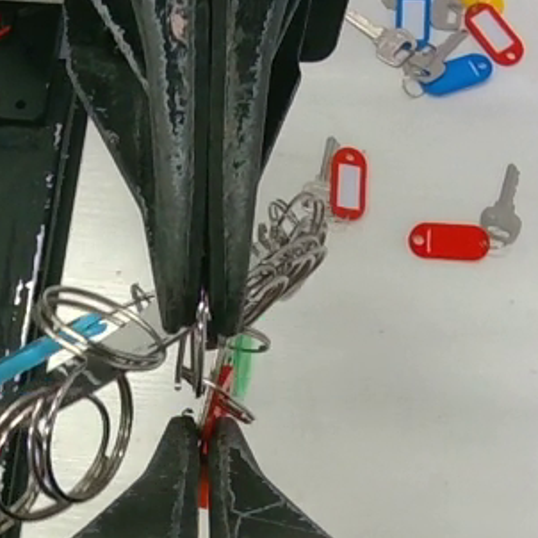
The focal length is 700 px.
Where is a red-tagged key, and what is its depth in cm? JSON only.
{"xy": [487, 24], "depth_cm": 45.5}
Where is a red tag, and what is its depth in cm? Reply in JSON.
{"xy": [348, 166], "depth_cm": 43.0}
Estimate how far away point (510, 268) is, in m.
0.418
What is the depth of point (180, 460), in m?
0.115
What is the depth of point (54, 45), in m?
0.440
